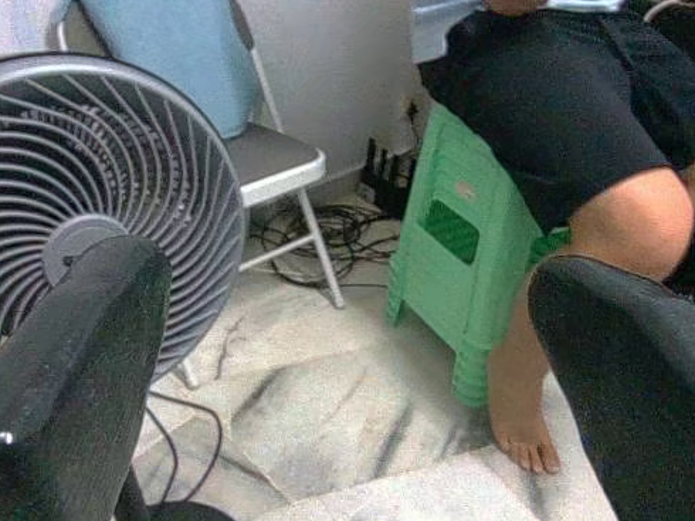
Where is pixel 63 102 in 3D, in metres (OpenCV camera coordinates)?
(-0.177, -0.098, 0.344)

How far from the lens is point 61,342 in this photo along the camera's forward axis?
63 millimetres

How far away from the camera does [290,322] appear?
1307 mm

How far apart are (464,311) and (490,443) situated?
0.244 meters

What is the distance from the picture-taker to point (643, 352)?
0.075m

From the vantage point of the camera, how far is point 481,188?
1012mm

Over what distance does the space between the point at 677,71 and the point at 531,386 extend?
567mm

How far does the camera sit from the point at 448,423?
3.650ft

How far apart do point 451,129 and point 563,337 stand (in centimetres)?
98.6

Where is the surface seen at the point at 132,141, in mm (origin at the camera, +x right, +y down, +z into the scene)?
(-146, -81, 380)

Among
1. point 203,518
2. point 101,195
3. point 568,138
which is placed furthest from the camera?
point 203,518

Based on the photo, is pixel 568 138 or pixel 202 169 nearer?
pixel 202 169

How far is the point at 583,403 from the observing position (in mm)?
92

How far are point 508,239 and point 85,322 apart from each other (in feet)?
3.163

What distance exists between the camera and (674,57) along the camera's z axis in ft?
3.133

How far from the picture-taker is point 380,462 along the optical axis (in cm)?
103.6

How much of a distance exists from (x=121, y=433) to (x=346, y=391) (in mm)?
1106

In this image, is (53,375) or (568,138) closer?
(53,375)

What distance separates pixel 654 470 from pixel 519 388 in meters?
0.968

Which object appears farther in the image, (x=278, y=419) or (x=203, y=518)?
(x=278, y=419)

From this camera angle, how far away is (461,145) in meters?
1.028

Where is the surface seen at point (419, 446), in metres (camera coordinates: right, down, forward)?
(0.128, 0.337, 1.067)

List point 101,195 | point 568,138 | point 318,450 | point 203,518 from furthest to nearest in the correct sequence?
point 318,450 > point 203,518 > point 568,138 > point 101,195
